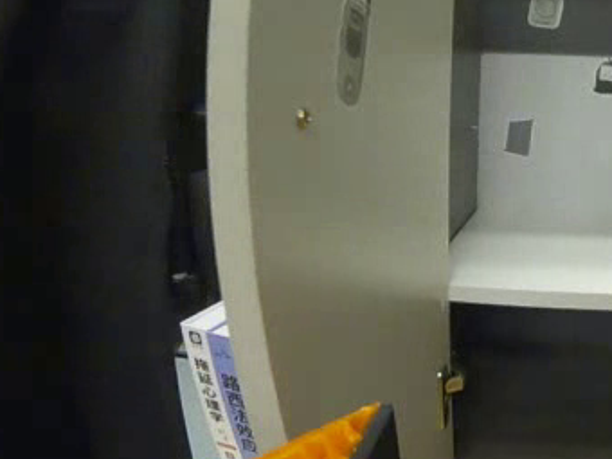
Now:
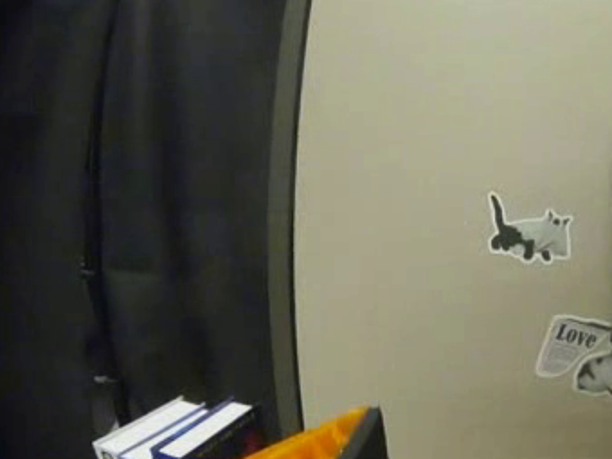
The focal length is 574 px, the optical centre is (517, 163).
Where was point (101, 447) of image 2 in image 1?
[189, 329]
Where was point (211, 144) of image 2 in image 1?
hidden
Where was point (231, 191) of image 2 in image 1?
hidden
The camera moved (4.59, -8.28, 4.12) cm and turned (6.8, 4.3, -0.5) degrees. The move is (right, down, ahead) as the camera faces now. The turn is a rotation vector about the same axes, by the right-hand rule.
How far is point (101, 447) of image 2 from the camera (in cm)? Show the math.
Match in image 1: (189, 329)
Lens distortion: too large to triangulate
Depth ≈ 36.7 cm
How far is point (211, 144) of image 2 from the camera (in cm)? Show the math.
Match in image 1: hidden, so can't triangulate
Depth ≈ 68.7 cm
